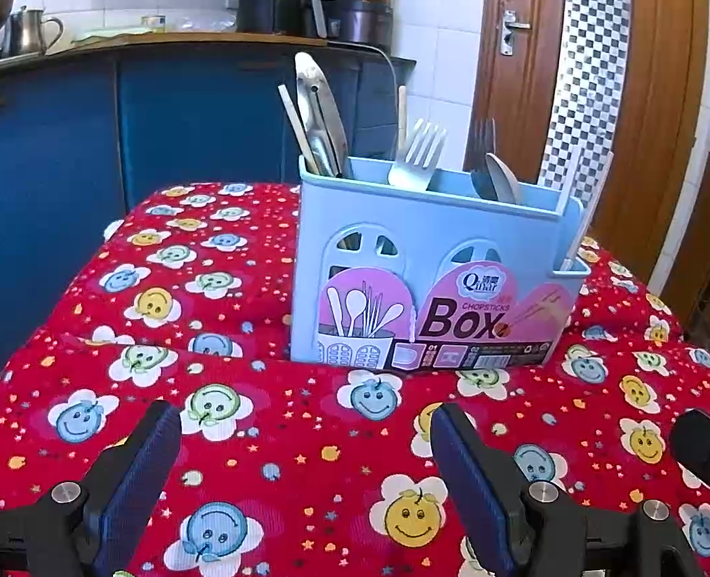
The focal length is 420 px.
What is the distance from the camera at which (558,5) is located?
1115mm

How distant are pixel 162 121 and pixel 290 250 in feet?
1.673

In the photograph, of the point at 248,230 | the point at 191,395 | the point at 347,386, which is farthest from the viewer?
the point at 248,230

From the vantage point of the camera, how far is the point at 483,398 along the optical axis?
232mm

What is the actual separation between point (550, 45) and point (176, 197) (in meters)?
1.417

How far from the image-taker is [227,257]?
1.120ft

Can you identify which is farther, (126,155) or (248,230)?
(126,155)

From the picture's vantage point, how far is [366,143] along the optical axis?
143.1 cm

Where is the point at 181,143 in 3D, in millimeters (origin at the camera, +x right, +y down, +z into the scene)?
(-334, -288, 734)

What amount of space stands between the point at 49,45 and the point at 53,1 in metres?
0.166

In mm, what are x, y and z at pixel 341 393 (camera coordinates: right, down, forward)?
(-7, 57, 225)

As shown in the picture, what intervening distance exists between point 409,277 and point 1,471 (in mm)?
235

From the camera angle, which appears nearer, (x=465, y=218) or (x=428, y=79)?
(x=465, y=218)

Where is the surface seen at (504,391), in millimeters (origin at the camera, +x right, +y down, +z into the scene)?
(93, 62, 241)

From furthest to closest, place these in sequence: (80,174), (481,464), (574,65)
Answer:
(574,65)
(80,174)
(481,464)

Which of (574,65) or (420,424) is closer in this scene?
(420,424)

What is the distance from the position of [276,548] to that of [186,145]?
0.777m

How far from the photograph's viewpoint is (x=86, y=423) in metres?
0.176

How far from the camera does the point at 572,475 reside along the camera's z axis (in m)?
0.187

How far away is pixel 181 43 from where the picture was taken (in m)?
0.626

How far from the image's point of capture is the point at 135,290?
0.278 meters

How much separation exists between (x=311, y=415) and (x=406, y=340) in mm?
69

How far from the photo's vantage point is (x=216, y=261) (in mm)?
333
